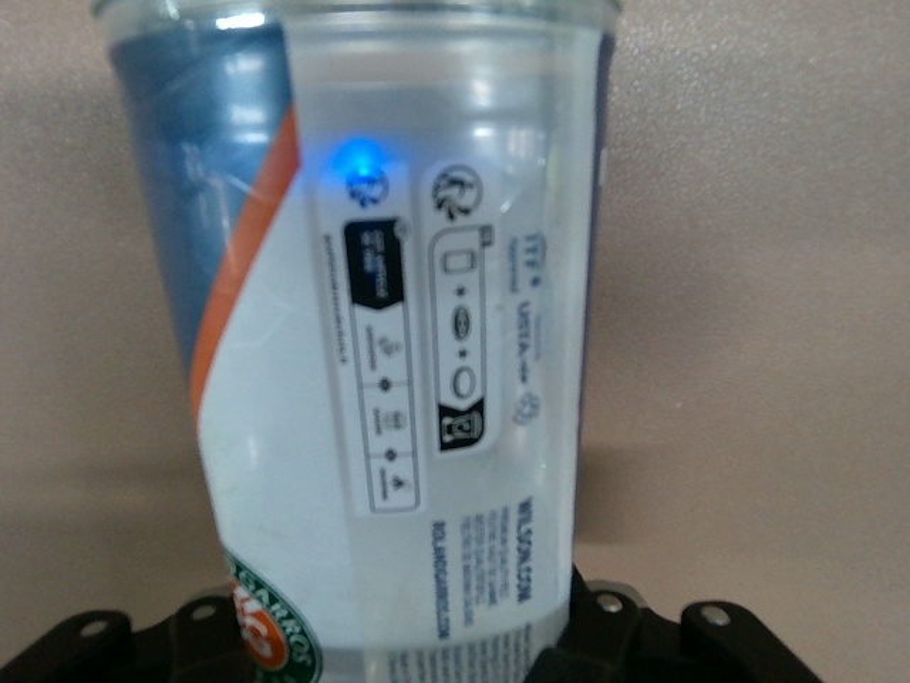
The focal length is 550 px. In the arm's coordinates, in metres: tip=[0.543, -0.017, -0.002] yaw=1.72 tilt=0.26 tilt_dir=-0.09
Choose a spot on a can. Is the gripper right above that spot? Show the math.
Can: at (428, 327)
Going straight down, the gripper lands at: (421, 544)
Gap right in the image ~ 0.011 m
Gap up in the image ~ 0.090 m
Image right, in the arm's axes = (cos(yaw), sin(yaw)) = (cos(1.72), sin(1.72)) = (-0.149, 0.989)
Image up, in the arm's axes = (-sin(yaw), cos(yaw)) = (-0.989, -0.149)
Move = gap right * image right + gap up * image up = 0.011 * (-0.149, 0.989) + 0.090 * (-0.989, -0.149) = (-0.091, -0.003) m
Target = tip + move = (0.543, -0.017) + (-0.091, -0.003) = (0.452, -0.020) m
Length of the move = sqrt((-0.091)**2 + (-0.003)**2) = 0.091 m
Lined up (within 0.02 m)? 0.091 >= 0.02, so no
